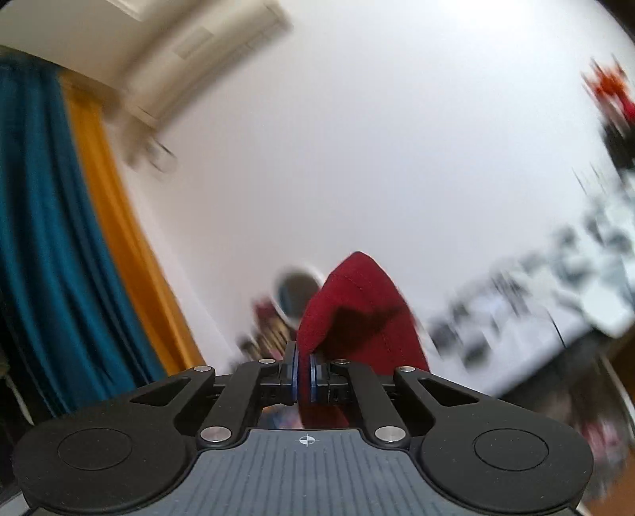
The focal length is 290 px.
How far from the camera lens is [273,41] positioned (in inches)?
40.09

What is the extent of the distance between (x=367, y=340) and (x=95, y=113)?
5.582 feet

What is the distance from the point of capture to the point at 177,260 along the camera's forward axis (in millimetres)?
1262

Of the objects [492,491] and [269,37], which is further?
[269,37]

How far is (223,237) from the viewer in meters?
1.184

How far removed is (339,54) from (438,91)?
425 mm

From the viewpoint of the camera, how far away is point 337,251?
1.066 meters

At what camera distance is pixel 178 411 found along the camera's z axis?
0.061 meters

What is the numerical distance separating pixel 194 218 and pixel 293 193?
45.8cm

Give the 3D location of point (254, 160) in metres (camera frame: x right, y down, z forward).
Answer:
(-0.184, -0.443, 1.111)

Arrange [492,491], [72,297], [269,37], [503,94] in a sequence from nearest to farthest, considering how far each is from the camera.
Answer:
1. [492,491]
2. [72,297]
3. [503,94]
4. [269,37]

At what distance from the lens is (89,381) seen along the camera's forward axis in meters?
0.538

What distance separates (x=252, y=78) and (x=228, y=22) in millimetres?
307

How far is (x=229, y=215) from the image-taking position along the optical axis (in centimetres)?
116.5

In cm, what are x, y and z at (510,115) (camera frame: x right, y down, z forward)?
(81.3, -60.5, 80.9)

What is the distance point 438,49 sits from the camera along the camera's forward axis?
84.6 cm

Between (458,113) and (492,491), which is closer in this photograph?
(492,491)
